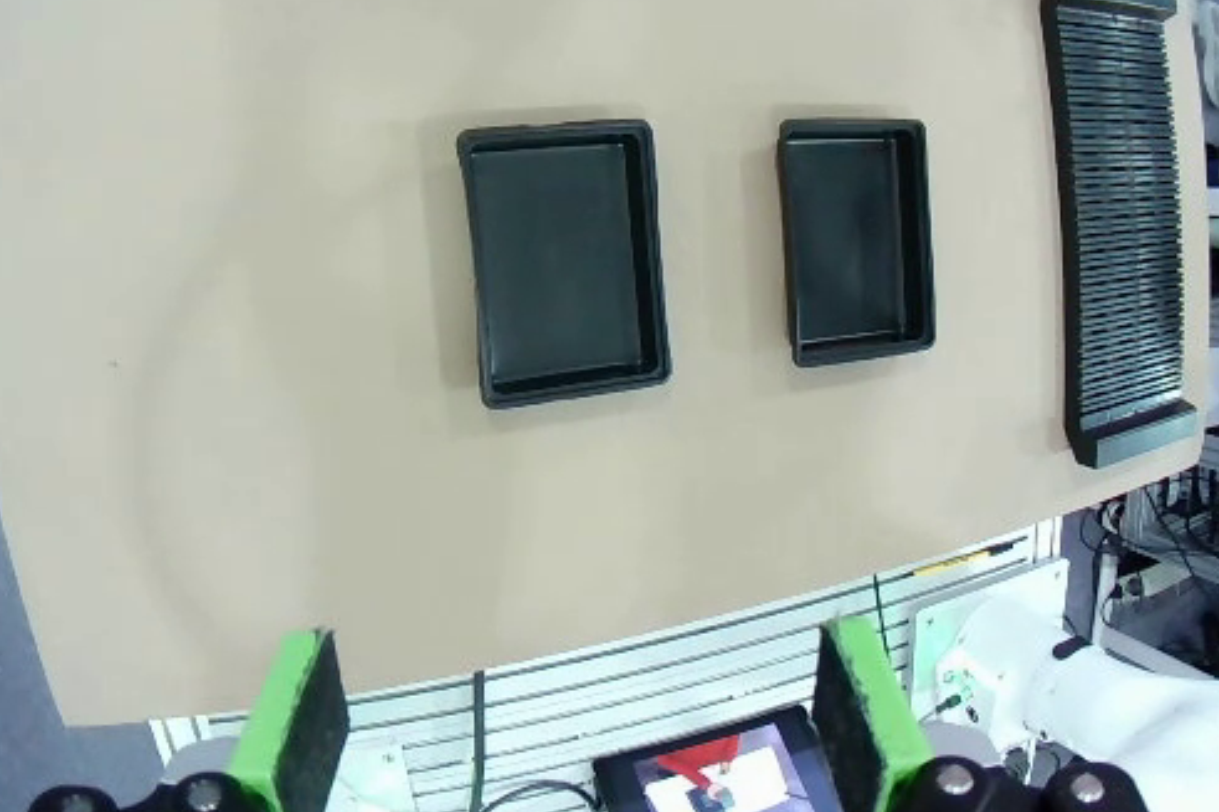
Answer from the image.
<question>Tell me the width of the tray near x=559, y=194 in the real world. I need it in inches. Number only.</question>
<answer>5.2</answer>
